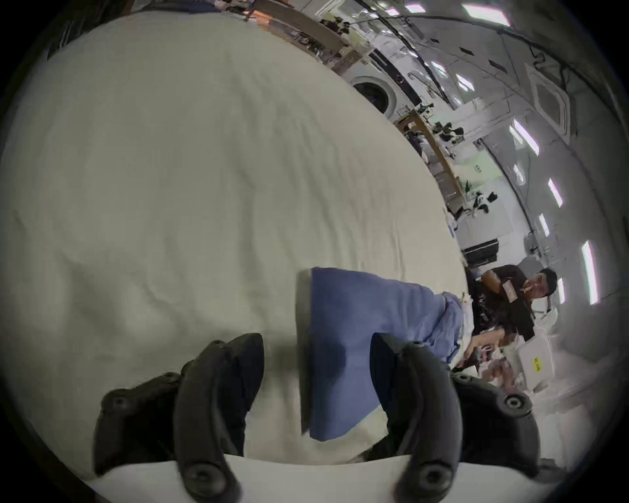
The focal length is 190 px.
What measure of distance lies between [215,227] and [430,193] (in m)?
0.910

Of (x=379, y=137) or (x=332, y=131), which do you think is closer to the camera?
(x=332, y=131)

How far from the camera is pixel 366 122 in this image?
441 mm

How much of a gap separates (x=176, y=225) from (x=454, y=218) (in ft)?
15.602

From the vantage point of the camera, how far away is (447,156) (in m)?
3.291

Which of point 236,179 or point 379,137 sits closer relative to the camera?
point 236,179

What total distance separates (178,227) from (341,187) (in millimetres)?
185

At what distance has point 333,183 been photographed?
8.37 inches

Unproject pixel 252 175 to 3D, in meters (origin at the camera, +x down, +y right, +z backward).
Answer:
(-0.063, -0.052, -0.141)

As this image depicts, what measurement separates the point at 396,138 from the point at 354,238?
0.741m

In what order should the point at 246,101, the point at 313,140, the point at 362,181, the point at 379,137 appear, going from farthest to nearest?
the point at 379,137 → the point at 362,181 → the point at 313,140 → the point at 246,101

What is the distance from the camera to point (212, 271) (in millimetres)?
103

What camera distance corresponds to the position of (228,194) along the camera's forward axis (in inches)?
4.84

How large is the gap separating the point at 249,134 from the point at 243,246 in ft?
0.381

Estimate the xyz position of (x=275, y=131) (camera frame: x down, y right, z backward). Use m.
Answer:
(-0.134, -0.044, -0.176)

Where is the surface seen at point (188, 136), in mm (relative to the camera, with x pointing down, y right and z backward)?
(-93, -102, -109)

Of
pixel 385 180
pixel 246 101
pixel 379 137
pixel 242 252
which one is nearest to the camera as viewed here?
pixel 242 252

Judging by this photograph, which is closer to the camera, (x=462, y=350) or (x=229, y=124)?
(x=229, y=124)

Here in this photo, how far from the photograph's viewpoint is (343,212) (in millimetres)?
208

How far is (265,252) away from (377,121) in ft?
2.275

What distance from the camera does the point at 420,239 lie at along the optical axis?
0.379m

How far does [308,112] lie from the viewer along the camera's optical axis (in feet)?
0.787

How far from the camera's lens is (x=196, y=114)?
4.62 inches
